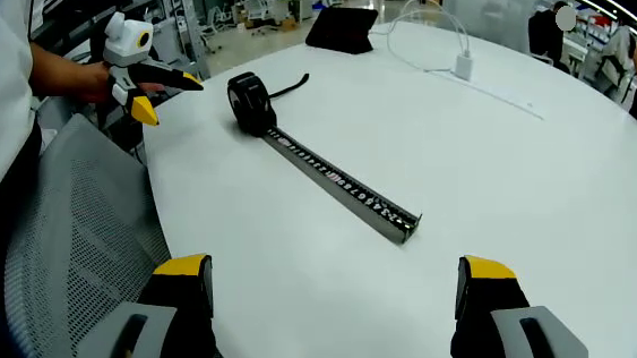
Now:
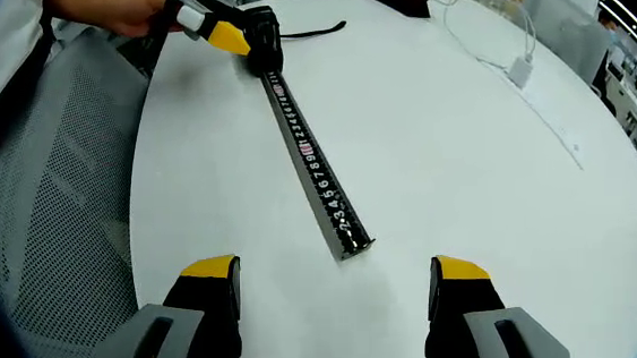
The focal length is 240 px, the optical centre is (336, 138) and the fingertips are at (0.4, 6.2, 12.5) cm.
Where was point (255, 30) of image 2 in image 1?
[247, 94]
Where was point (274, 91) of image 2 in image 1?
[281, 143]
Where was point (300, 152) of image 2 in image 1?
[331, 181]
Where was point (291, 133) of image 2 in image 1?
[315, 170]
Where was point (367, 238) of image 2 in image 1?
[414, 218]
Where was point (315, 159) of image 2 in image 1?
[345, 181]
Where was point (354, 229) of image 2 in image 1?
[401, 216]
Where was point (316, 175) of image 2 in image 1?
[352, 192]
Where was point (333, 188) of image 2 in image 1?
[370, 196]
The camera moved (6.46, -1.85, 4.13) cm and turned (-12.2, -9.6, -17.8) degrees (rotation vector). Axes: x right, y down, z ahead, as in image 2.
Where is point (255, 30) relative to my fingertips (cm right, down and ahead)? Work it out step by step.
In image 1: (247, 94)
Lens distortion: too large to triangulate
Estimated depth ≈ 26.9 cm
Right of the camera ≈ -10.2 cm
Down from the camera ≈ -13.7 cm
From the fingertips = (right, down, depth) − fingertips = (-10.2, -13.7, 26.9) − (0.4, 6.2, 12.5) = (-10.6, -19.9, 14.4) cm
Between the fingers? no
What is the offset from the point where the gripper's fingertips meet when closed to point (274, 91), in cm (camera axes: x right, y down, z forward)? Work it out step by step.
In image 1: (281, 143)
Lens distortion: small
Corrected for the turn = (281, 143) rotated by (12.2, 9.6, 17.8) degrees = (330, 81)
Shift in x = 330 − 274 = 56 px
Pixels from centre = 330 − 336 = -6 px
Depth = (focal length × move right − pixels from centre × move ahead) ÷ shift = (240 × 6.46 − (-6) × 4.13) ÷ 56 = (1550.4 − (-24.78)) ÷ 56 = 1575.18 ÷ 56 = 28.1 cm
Right of the camera ≈ -7.5 cm
Down from the camera ≈ -5.7 cm
From the fingertips = (right, down, depth) − fingertips = (-7.5, -5.7, 28.1) − (0.4, 6.2, 12.5) = (-7.9, -11.9, 15.6) cm
Between the fingers? no
